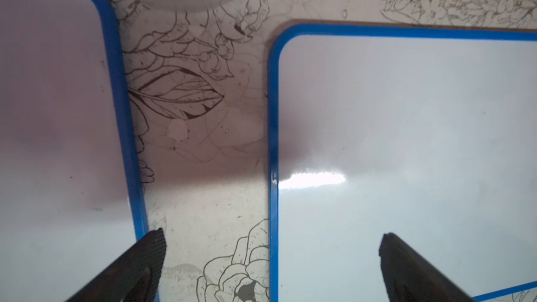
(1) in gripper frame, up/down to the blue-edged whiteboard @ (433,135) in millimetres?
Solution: Up 6 millimetres
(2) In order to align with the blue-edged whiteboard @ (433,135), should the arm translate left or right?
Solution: Right
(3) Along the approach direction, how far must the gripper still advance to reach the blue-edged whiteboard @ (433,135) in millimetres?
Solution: 76 millimetres
